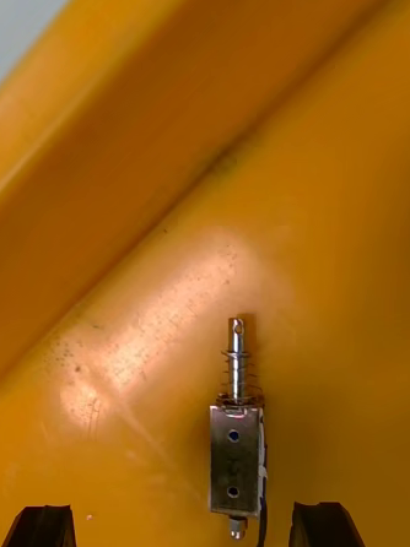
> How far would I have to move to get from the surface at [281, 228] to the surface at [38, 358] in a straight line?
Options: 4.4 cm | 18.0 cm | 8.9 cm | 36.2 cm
8.9 cm
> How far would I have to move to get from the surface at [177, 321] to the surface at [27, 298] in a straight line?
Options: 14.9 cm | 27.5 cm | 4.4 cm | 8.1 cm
4.4 cm
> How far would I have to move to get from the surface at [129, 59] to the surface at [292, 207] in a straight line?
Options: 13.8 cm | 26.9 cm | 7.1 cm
7.1 cm
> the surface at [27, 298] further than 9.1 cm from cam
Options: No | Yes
Yes
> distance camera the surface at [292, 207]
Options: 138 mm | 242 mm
138 mm
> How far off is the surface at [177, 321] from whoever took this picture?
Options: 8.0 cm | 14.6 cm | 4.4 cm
14.6 cm
